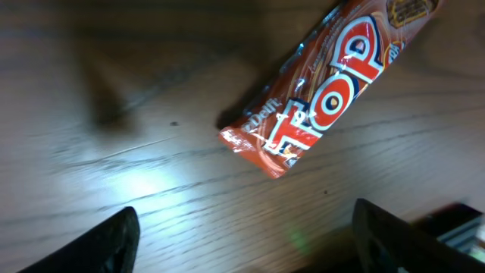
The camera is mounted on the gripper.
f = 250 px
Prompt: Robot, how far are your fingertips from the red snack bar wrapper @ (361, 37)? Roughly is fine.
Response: 12 cm

